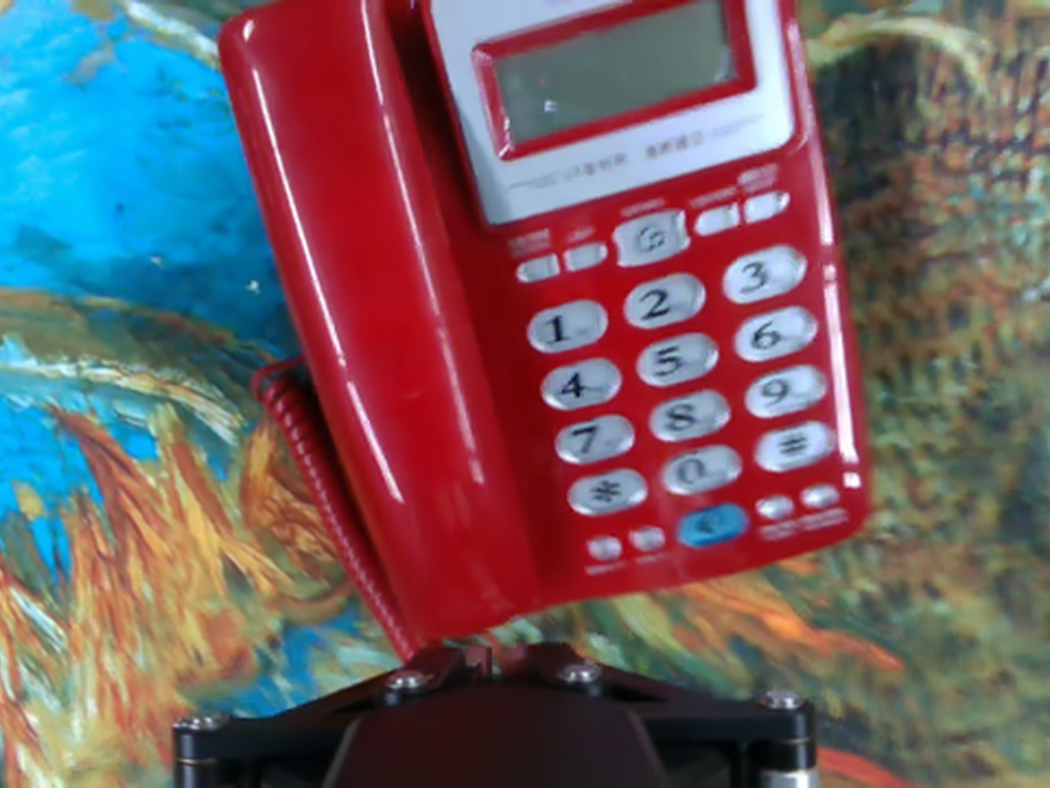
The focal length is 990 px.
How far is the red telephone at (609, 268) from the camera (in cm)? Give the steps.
True size ≈ 16.1 cm
Opposite edges: (298, 333), (831, 222)
Size in the image = sqrt((831 - 298)^2 + (333 - 222)^2) = 544 px
Depth = focal length * true size / size in the image = 990 * 16.1 / 544 = 29.3 cm
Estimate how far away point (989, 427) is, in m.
0.336
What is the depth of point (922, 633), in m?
0.347
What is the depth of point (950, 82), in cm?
32.7
